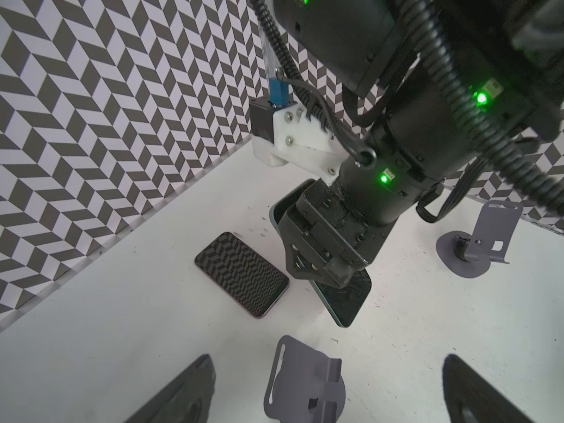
How far is the flat phone at (242, 274) from me, looking through this camera, in meters?
0.372 meters
I want to know how far the empty stand at (300, 377) is from the camera. In meters, please.
0.205 meters
How far off is the held phone at (344, 302) from whoever took this picture, in meters?
0.245 meters
the point at (368, 332) further than 0.19 meters from cam
(Y/N)
Y
If I'm looking through this camera, how far away is the point at (160, 80), in meters?
0.446 meters
What's the camera depth reading for the point at (363, 171), in meters?
0.148 meters
Please compare the point at (478, 403) and the point at (55, 109) and say which is nearer to the camera.
the point at (478, 403)
So which is further, the point at (171, 307) or the point at (454, 400)?
the point at (171, 307)
